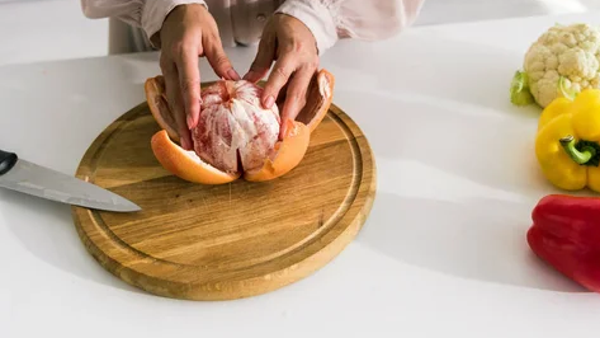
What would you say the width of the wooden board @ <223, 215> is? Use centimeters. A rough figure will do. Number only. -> 28
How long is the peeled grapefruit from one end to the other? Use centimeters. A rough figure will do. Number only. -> 17
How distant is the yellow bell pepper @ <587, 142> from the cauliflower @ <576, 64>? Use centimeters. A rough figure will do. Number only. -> 11
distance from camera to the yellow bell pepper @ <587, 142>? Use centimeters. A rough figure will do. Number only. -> 101
